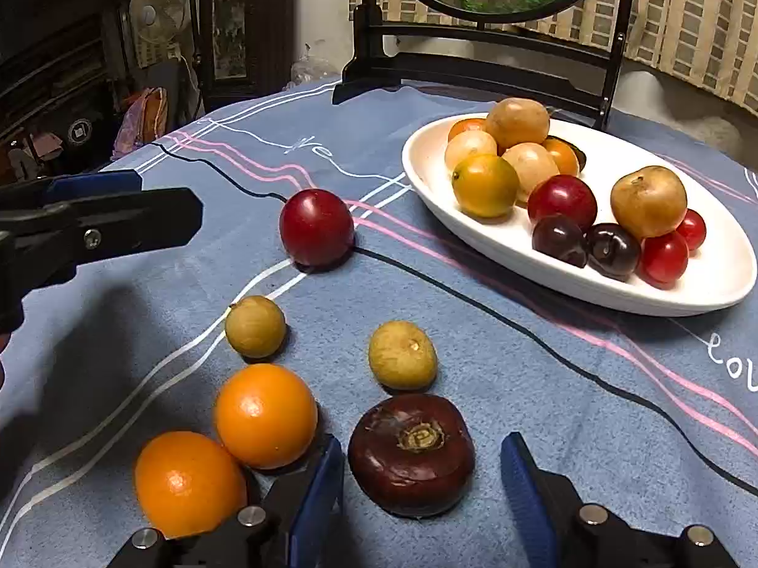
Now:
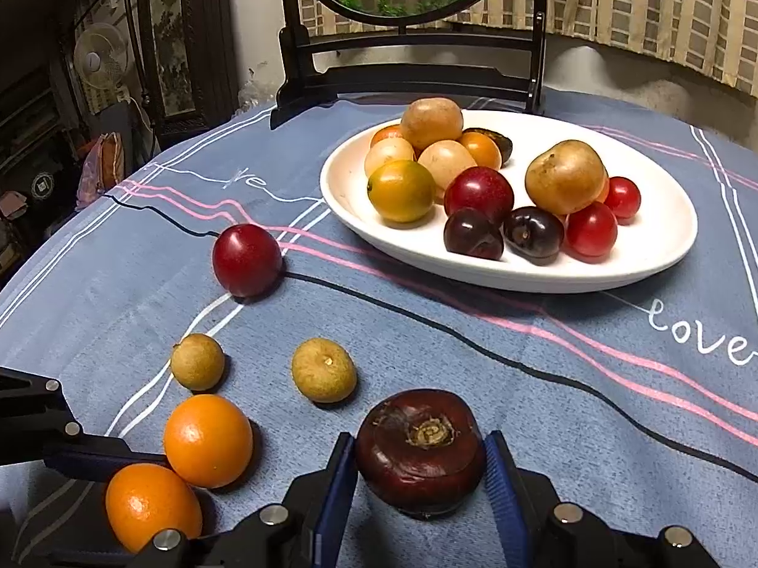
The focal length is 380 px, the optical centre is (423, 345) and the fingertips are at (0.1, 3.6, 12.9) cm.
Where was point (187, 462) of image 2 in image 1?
[246, 437]
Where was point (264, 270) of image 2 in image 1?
[337, 241]
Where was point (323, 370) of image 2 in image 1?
[408, 355]
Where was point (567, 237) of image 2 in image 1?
[642, 260]
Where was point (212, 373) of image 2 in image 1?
[273, 341]
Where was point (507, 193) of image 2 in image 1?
[592, 207]
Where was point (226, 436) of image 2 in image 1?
[291, 413]
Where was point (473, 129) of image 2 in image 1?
[552, 137]
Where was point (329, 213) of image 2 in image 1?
[402, 195]
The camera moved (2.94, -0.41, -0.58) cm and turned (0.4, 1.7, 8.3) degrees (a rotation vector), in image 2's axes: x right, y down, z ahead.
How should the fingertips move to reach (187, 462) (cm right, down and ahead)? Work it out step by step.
Match in image 1: (246, 437)
Lens distortion: too large to triangulate
Depth by eye ≈ 11.0 cm
Right of the camera ≈ -8.3 cm
Down from the camera ≈ 4.1 cm
From the fingertips = (right, down, depth) − fingertips = (-8.3, 4.1, 11.0) − (0.1, 3.6, 12.9) = (-8.4, 0.5, -1.9) cm
Is that point where the fingertips would close? no
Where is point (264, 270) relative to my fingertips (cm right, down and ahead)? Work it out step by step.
Match in image 1: (337, 241)
Lens distortion: too large to triangulate
Depth by eye ≈ 18.9 cm
Right of the camera ≈ -8.5 cm
Down from the camera ≈ -4.1 cm
From the fingertips = (right, down, depth) − fingertips = (-8.5, -4.1, 18.9) − (0.1, 3.6, 12.9) = (-8.6, -7.7, 6.0) cm
Is that point where the fingertips would close? no
